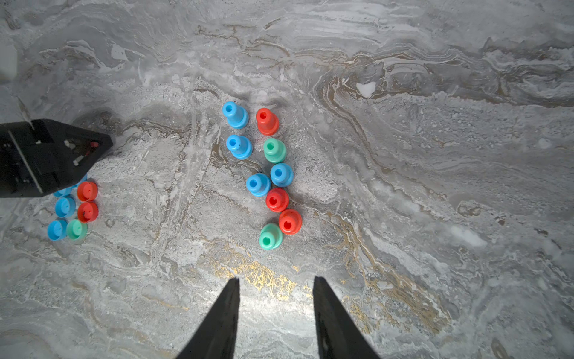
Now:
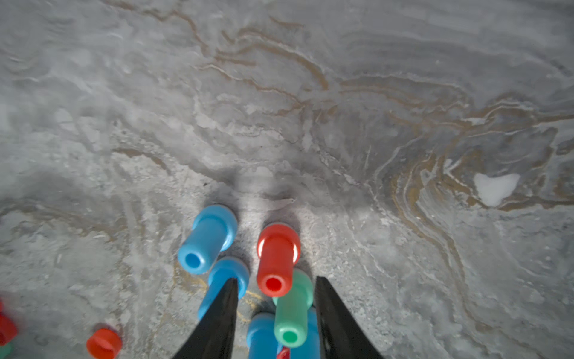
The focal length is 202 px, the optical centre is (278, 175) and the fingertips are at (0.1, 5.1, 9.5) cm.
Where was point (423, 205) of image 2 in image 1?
[337, 100]
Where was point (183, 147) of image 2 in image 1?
[226, 85]
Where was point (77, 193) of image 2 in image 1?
[170, 113]
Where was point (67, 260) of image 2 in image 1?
[150, 154]
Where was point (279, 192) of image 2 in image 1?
[269, 101]
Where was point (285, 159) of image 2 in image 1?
[272, 86]
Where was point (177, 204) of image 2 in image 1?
[219, 113]
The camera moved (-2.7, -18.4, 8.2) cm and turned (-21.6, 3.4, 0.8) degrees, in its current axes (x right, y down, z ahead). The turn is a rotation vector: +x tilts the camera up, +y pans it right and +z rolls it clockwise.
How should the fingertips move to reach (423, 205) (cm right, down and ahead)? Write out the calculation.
In image 1: (337, 100)
Lens distortion: small
Corrected for the turn = (337, 100) rotated by (21.6, -3.4, -0.8) degrees = (336, -5)
Disparity in y = -5 − 205 = -210 px
Pixels from centre = -5 − 175 = -180 px
Depth = (focal length × move down − pixels from centre × move ahead) ÷ disparity = (202 × (-18.4) − (-180) × 8.2) ÷ (-210) = (-3716.8 − (-1476)) ÷ (-210) = -2240.8 ÷ (-210) = 10.7 cm
Right of the camera = (x − centre x) × depth ÷ focal length = (423 − 278) × 10.7 ÷ 202 = 7.7 cm
Down from the camera = (y − centre y) × depth ÷ focal length = (205 − 175) × 10.7 ÷ 202 = 1.6 cm
Offset = (right, down, depth) − fingertips = (7.7, 1.6, 10.7) − (0.1, 5.1, 9.5) = (7.6, -3.5, 1.2) cm
Between the fingers? no
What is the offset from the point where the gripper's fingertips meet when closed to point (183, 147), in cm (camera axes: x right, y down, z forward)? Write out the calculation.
In image 1: (226, 85)
Lens distortion: small, but non-square pixels can throw off triangulation
Depth ≈ 12.1 cm
Right of the camera = (x − centre x) × depth ÷ focal length = (183 − 278) × 12.1 ÷ 202 = -5.7 cm
Down from the camera = (y − centre y) × depth ÷ focal length = (147 − 175) × 12.1 ÷ 202 = -1.7 cm
Offset = (right, down, depth) − fingertips = (-5.7, -1.7, 12.1) − (0.1, 5.1, 9.5) = (-5.8, -6.8, 2.6) cm
Between the fingers? no
